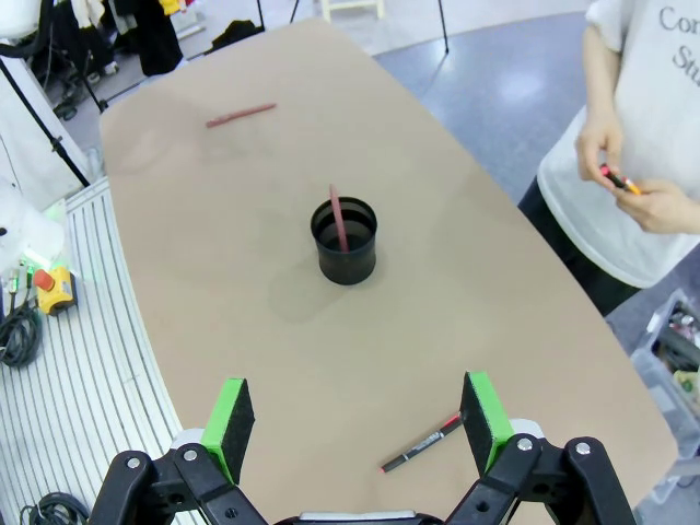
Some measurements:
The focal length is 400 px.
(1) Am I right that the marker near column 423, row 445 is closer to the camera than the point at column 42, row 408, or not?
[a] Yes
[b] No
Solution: [a]
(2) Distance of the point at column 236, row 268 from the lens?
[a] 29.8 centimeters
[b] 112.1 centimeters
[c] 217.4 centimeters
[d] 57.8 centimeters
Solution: [d]
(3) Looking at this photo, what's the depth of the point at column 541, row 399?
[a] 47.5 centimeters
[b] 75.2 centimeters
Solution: [a]
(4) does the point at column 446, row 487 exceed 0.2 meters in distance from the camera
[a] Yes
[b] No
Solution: [a]
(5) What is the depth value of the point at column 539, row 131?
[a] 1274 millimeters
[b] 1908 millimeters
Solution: [b]
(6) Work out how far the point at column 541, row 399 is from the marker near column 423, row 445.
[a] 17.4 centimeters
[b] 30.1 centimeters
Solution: [a]
